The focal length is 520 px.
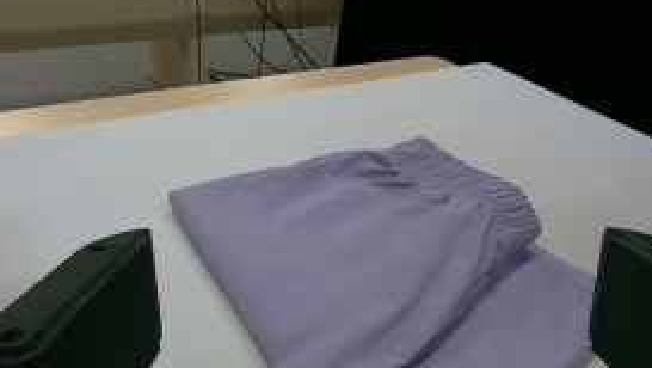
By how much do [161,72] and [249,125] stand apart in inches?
71.41

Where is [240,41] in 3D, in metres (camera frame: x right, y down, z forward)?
(-0.311, -0.513, 1.911)

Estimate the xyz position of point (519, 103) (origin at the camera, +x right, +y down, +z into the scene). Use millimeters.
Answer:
(229, -94, 613)

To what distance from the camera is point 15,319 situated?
6.3cm

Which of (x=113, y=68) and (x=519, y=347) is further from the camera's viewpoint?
(x=113, y=68)

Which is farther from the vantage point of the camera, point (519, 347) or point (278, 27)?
point (278, 27)

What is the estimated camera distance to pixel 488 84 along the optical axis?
2.150 ft

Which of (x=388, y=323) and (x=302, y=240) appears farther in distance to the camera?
(x=302, y=240)

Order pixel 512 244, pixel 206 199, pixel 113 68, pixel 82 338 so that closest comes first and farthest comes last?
1. pixel 82 338
2. pixel 512 244
3. pixel 206 199
4. pixel 113 68

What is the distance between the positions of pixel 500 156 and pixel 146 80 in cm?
210.8

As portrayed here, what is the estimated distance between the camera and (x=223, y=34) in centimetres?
176.5

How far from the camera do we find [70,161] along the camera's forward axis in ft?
1.319

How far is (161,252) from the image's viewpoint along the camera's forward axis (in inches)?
12.69

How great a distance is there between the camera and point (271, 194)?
1.200 feet

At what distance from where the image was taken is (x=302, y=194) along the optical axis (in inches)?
14.64

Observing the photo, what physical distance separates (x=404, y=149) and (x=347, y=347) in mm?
186

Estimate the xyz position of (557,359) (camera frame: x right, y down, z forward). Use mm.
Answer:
(121, 92, 263)

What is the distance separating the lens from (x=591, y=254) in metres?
0.367

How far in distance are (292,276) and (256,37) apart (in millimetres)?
1736

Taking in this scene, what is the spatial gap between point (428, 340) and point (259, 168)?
215mm

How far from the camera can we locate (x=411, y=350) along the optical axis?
0.831 ft

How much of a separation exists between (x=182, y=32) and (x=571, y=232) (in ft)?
5.120

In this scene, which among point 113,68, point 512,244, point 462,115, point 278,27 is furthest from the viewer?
point 113,68
